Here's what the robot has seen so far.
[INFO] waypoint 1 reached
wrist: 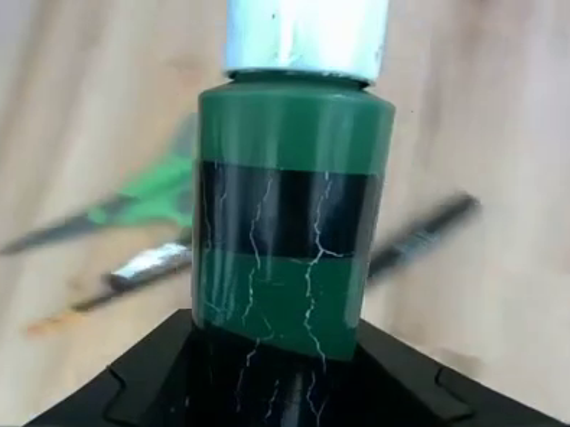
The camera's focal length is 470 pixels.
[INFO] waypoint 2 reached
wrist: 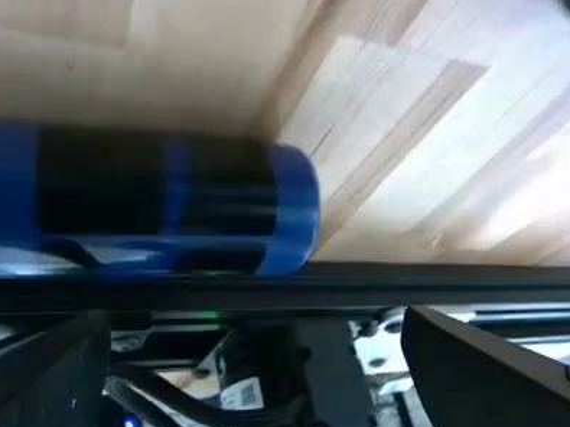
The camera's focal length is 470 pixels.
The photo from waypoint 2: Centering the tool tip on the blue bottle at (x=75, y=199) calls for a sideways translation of 4.0 cm left.
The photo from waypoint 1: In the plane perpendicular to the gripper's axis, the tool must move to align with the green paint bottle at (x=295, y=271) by 0.1 cm right and 2.7 cm up.
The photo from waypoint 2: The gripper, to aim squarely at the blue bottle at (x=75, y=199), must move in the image up.
